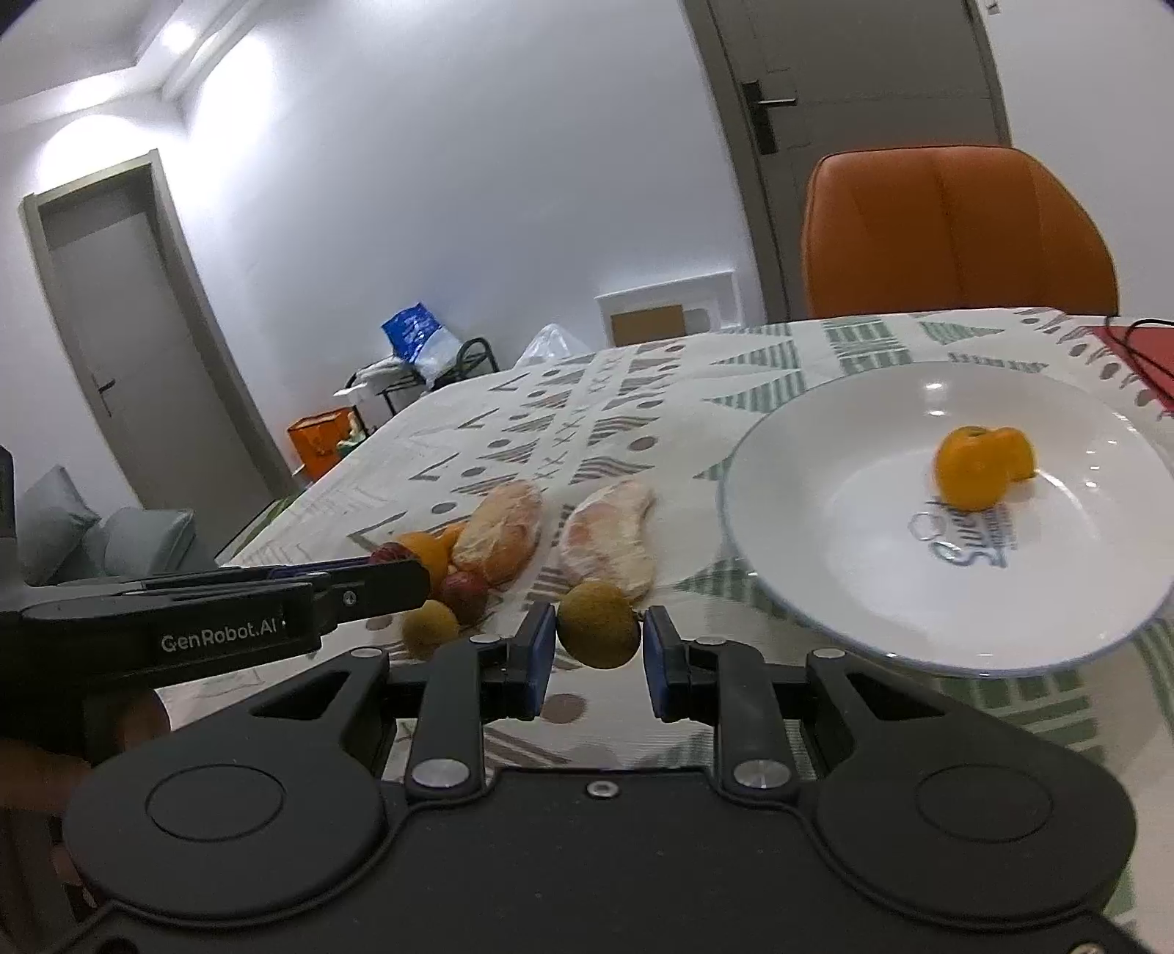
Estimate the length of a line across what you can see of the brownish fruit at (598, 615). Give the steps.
Physical span ≈ 2.2 cm
Edge pixels: (598, 580), (598, 668)
Span in pixels = 668 - 580 = 88 px
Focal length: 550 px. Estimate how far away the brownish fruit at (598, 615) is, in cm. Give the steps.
Distance from the camera = focal length × physical span / span in pixels = 550 × 2.2 / 88 = 13.8 cm
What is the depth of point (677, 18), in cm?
114.5
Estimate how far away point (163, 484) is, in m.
1.927
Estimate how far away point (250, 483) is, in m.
2.411
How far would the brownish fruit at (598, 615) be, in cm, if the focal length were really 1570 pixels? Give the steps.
Distance from the camera = focal length × physical span / span in pixels = 1570 × 2.2 / 88 = 39.3 cm
